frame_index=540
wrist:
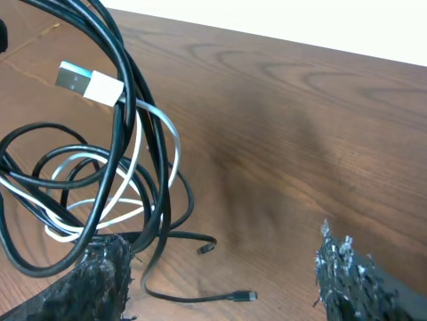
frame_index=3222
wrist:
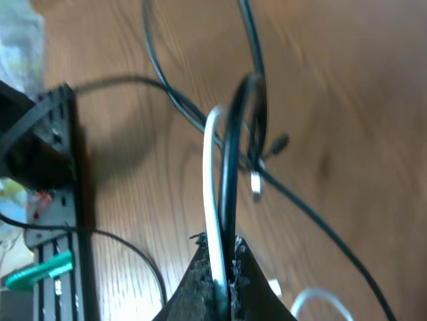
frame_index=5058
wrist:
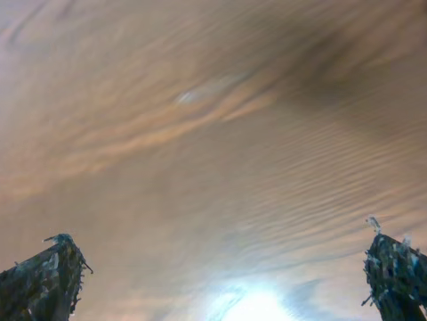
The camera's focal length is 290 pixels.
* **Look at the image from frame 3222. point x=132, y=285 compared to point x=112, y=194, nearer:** point x=132, y=285
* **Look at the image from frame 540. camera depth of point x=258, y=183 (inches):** 16.4
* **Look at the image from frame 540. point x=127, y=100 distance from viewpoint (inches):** 5.2
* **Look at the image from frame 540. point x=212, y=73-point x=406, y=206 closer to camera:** point x=406, y=206
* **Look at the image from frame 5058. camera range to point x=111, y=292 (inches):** 13.4
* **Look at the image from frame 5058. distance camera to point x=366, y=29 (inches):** 11.3
